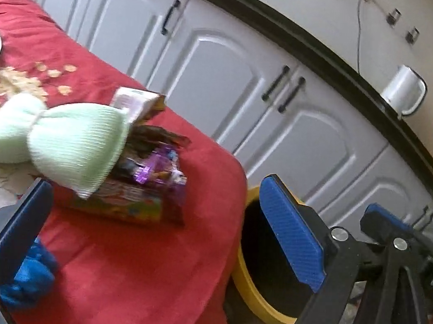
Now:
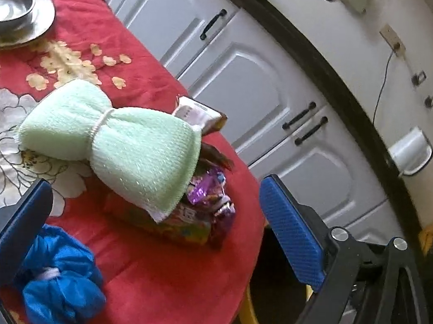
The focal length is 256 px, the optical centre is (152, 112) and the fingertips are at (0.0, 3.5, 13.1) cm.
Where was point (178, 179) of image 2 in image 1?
[101, 158]
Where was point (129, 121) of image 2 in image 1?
[57, 117]
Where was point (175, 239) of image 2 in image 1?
[126, 218]
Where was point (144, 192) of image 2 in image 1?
[71, 175]
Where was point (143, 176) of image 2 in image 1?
[69, 161]
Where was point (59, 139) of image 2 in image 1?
[3, 144]
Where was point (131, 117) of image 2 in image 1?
[59, 113]
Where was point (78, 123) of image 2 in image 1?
[15, 128]
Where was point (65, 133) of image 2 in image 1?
[6, 138]
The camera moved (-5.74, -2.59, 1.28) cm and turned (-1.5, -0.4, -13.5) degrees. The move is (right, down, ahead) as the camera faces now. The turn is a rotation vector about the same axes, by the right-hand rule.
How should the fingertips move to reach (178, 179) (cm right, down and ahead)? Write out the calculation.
In image 1: (101, 158)
Lens distortion: small
Without the rotation = (101, 158) rotated by (1.5, 0.4, 13.5) degrees = (95, 138)
Shift in x = 95 - 178 = -83 px
Pixels from centre = 95 - 152 = -57 px
Depth = (focal length × move right - pixels from centre × move ahead) / shift = (256 × (-5.74) - (-57) × 1.28) / (-83) = (-1469.44 - (-72.96)) / (-83) = -1396.48 / (-83) = 16.8 cm
Right of the camera ≈ 1.7 cm
Down from the camera ≈ 4.6 cm
From the fingertips = (right, down, depth) - fingertips = (1.7, 4.6, 16.8) - (0.0, 3.5, 13.1) = (1.7, 1.1, 3.7) cm
Between the fingers? no
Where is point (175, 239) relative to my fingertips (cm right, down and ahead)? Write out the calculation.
In image 1: (126, 218)
Lens distortion: too large to triangulate
Depth by eye ≈ 18.7 cm
Right of the camera ≈ 1.8 cm
Down from the camera ≈ 10.2 cm
From the fingertips = (right, down, depth) - fingertips = (1.8, 10.2, 18.7) - (0.0, 3.5, 13.1) = (1.8, 6.7, 5.6) cm
Between the fingers? no
